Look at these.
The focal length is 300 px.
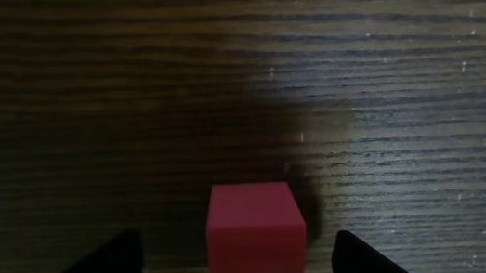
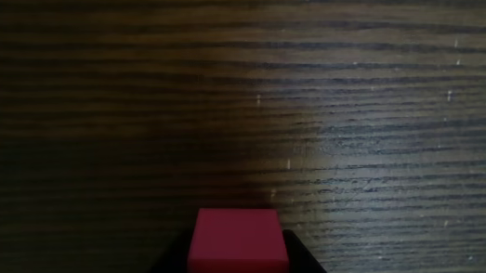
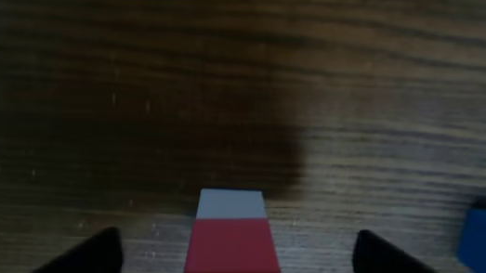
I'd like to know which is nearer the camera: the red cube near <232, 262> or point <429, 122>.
The red cube near <232, 262>
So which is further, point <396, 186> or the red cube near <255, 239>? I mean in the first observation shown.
Point <396, 186>
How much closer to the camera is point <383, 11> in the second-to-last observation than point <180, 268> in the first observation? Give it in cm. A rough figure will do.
2 centimetres
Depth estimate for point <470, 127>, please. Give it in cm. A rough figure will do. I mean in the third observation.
13 centimetres
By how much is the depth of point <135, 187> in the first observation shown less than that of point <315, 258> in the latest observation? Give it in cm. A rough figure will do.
4 centimetres
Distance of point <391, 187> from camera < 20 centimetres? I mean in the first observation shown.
Yes
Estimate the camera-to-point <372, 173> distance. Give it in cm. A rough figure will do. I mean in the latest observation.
13 centimetres
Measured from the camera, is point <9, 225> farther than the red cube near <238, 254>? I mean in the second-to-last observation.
Yes
